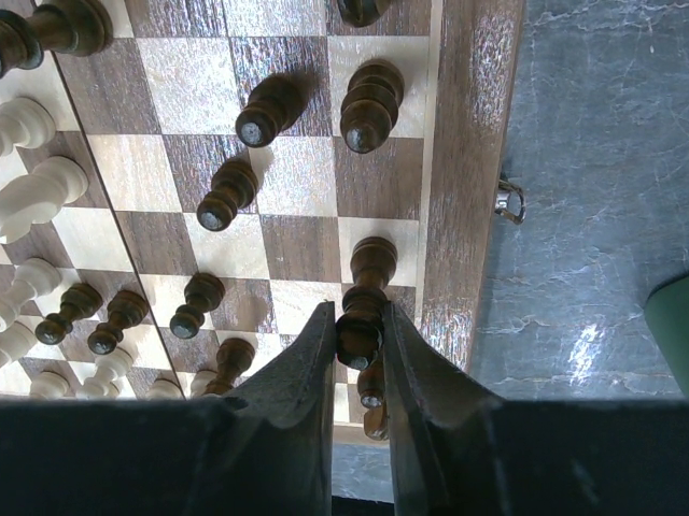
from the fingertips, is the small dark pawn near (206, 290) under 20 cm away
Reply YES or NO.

YES

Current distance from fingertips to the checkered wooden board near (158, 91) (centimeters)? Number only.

9.7

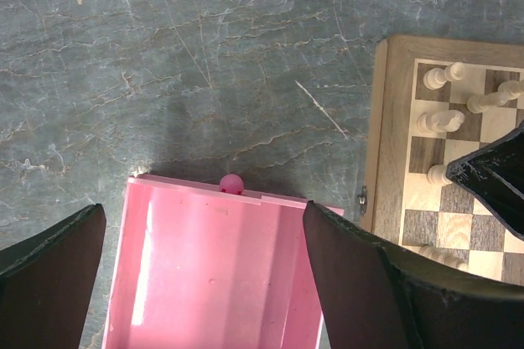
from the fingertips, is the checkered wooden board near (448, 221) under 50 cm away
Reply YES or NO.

YES

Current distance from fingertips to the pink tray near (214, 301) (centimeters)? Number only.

19.3

